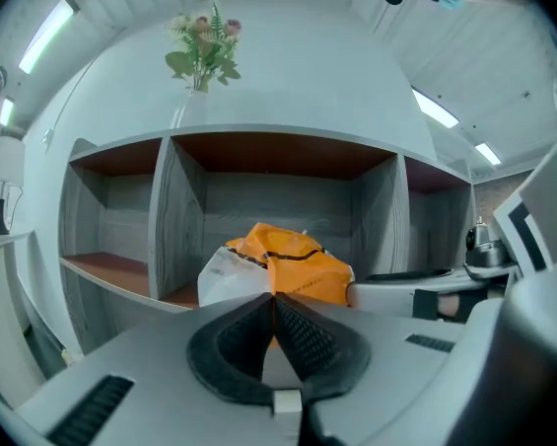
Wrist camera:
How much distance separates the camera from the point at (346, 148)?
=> approx. 17.1 centimeters
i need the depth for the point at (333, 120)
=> approx. 30.1 centimeters
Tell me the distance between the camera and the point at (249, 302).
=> approx. 9.7 centimeters
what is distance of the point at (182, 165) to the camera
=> approx. 18.2 centimeters
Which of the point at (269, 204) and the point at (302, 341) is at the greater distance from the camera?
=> the point at (269, 204)
